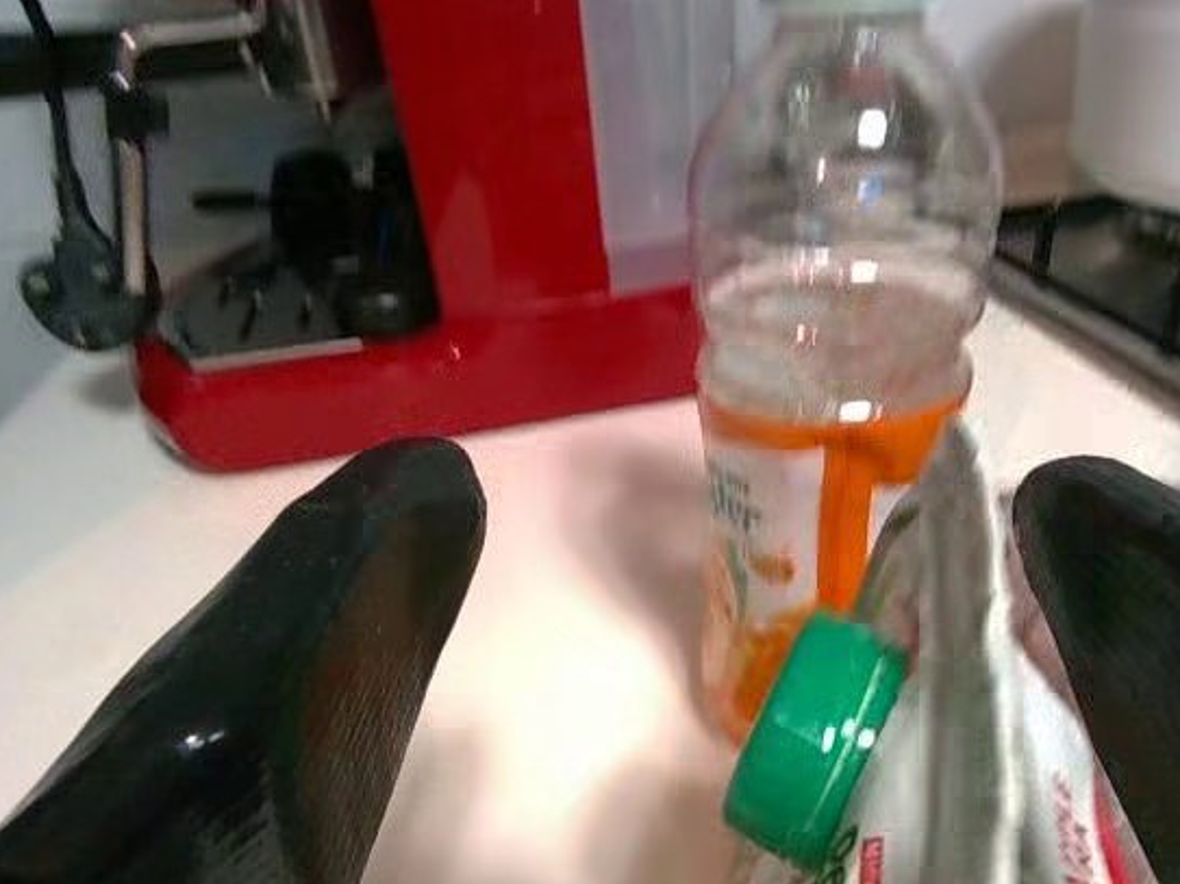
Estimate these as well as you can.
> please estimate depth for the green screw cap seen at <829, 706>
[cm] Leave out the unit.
10.1
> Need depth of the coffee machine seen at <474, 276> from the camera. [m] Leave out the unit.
0.324
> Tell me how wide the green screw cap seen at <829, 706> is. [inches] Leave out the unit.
0.5
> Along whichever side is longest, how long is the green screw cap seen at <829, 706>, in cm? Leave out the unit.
2.8
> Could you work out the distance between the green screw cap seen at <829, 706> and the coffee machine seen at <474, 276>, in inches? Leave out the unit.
9.9
